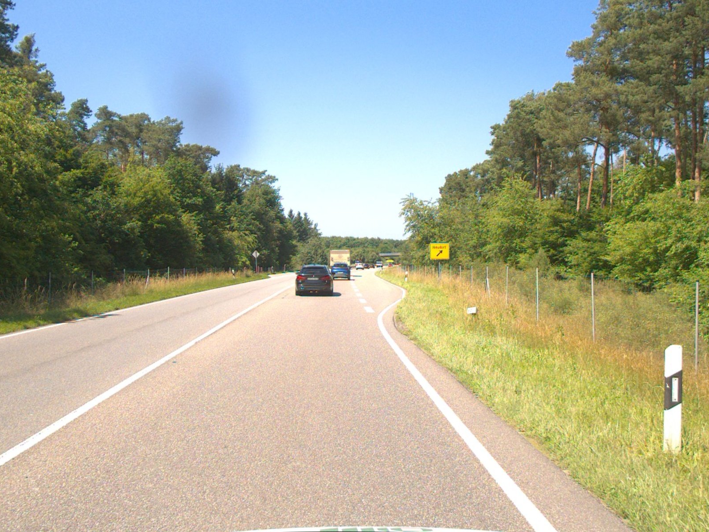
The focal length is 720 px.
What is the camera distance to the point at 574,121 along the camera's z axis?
54.2 m

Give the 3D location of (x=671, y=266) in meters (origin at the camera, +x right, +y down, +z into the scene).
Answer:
(15.36, 0.03, 35.10)

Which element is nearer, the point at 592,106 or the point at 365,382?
the point at 365,382

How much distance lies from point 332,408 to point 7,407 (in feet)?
11.3

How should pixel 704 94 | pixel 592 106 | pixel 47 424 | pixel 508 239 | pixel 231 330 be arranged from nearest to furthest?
pixel 47 424, pixel 231 330, pixel 704 94, pixel 592 106, pixel 508 239

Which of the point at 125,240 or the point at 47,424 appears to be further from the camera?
the point at 125,240

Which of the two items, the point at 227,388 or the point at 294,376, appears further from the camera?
the point at 294,376

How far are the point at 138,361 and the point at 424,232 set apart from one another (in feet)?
198

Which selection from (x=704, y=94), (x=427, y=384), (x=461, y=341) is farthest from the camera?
(x=704, y=94)

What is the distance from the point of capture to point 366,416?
7.31m

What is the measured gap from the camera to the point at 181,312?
72.5 feet

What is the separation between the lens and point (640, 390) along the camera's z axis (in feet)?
29.8

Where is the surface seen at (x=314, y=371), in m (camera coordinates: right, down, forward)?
(-0.58, 1.44, 10.30)

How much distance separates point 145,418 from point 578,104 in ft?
179

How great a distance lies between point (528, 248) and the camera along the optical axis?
197ft

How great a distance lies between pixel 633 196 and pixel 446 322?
29.6 meters

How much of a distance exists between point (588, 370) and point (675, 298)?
1361cm

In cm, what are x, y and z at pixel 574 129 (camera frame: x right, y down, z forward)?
(1626, -967, 5334)

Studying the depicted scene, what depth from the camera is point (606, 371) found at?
10.3 m

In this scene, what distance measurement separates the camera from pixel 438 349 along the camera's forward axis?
1259cm

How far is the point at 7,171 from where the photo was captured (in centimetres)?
2876

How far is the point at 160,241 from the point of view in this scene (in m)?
57.2

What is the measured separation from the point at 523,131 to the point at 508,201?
926cm
